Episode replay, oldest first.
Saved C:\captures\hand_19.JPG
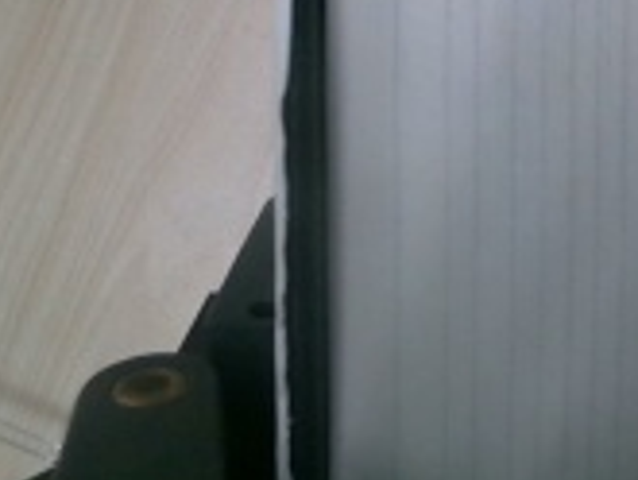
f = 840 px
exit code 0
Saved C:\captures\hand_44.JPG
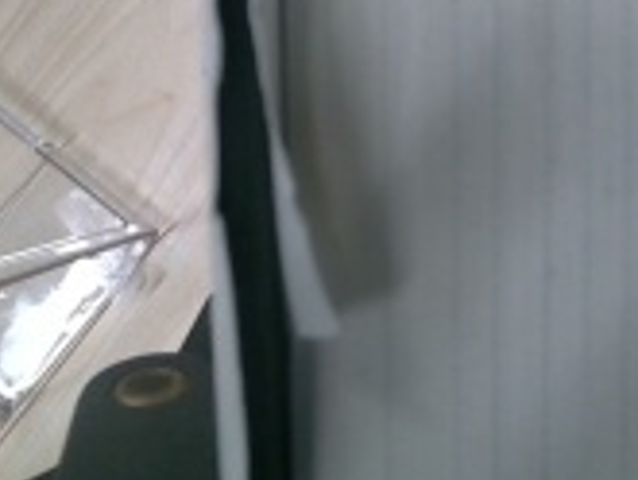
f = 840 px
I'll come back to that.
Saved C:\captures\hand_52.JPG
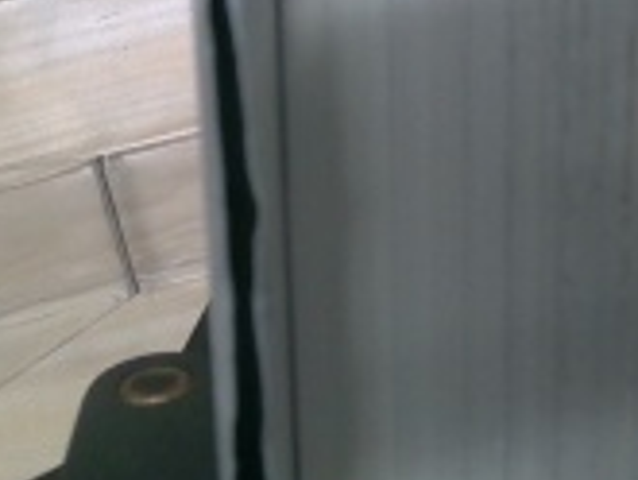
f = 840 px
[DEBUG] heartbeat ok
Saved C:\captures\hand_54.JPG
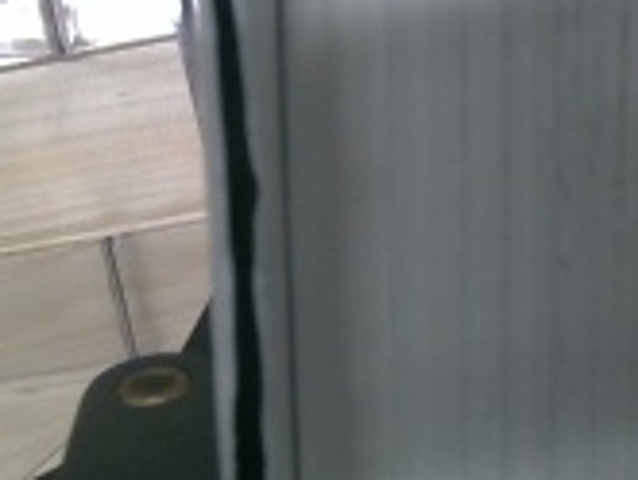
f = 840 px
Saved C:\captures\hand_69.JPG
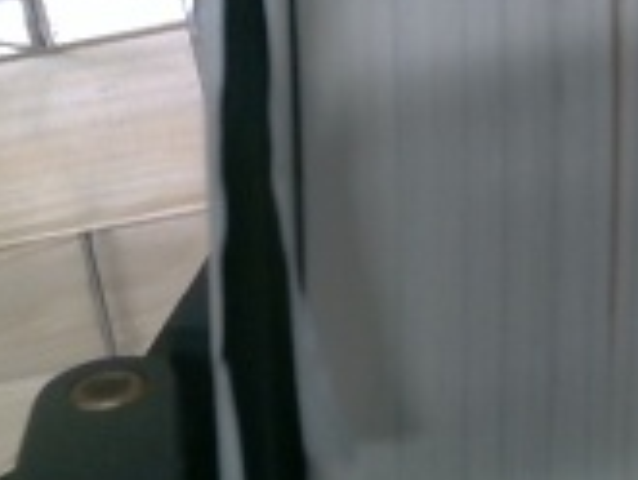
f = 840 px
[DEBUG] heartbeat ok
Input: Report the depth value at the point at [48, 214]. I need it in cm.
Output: approx. 26.7 cm
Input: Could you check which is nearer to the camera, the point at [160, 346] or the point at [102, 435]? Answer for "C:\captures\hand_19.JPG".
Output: the point at [102, 435]
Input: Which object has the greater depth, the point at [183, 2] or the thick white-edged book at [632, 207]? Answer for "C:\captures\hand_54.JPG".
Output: the point at [183, 2]
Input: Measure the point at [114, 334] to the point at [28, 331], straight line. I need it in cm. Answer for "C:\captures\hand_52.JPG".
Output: approx. 2.8 cm
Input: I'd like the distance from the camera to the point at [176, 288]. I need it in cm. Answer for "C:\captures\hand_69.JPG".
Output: approx. 26.6 cm
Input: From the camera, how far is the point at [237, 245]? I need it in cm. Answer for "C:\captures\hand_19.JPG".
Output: approx. 27.7 cm
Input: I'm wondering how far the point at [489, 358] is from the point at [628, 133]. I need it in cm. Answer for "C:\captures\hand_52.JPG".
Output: approx. 1.7 cm
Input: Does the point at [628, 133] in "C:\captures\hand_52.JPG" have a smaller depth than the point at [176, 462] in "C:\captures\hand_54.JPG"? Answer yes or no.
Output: yes
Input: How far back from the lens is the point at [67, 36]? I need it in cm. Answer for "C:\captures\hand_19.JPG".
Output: approx. 28.3 cm
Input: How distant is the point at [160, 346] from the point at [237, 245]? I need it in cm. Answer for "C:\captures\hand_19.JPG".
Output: approx. 4.2 cm
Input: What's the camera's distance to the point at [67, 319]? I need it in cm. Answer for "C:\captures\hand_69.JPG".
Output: approx. 27.2 cm
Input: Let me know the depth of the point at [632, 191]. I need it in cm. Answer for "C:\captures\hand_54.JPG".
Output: approx. 5.2 cm
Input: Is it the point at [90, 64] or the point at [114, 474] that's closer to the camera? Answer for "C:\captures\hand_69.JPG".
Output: the point at [114, 474]
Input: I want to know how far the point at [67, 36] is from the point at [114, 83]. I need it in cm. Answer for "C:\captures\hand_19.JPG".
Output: approx. 2.2 cm
